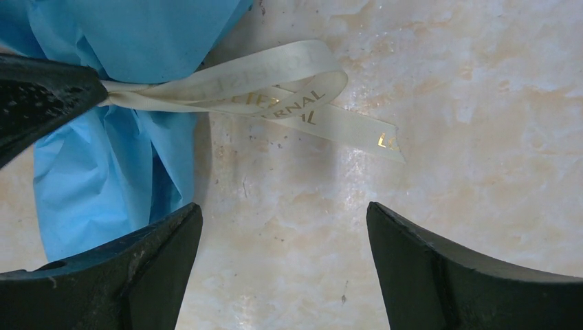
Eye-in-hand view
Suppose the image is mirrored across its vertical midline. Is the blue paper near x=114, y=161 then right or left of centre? right
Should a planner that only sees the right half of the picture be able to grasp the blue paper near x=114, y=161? no
